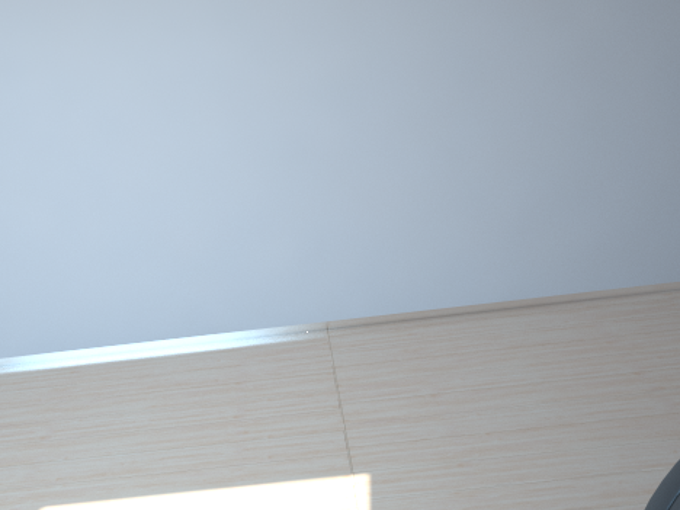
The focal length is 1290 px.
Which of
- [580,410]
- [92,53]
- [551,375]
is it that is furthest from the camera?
[92,53]

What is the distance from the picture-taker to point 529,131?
21.0ft

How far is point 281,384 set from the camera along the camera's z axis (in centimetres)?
578

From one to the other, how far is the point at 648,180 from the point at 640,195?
80 mm

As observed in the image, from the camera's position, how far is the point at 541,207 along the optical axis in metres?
6.47

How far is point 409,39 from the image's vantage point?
6.25 m

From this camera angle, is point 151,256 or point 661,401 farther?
point 151,256

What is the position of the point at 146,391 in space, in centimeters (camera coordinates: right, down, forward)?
(-89, 63, 586)

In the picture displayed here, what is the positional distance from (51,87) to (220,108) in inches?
32.5

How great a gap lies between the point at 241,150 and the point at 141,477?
2.02 m

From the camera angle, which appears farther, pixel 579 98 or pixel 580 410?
pixel 579 98

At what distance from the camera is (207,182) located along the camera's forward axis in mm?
6347

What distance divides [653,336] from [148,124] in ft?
8.36

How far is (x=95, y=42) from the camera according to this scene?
20.2 feet

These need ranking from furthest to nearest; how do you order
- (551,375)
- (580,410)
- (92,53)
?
1. (92,53)
2. (551,375)
3. (580,410)

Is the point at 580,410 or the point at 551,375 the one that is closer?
the point at 580,410

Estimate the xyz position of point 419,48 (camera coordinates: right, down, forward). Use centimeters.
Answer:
(37, -98, 627)

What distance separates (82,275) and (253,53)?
4.58 ft

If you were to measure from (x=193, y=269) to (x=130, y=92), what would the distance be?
93 cm

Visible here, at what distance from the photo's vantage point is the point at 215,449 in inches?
199

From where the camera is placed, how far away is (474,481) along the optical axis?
4.55 metres

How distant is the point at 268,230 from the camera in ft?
21.1

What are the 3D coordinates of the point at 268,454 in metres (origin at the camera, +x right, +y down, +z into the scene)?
(-0.28, 0.77, 4.97)
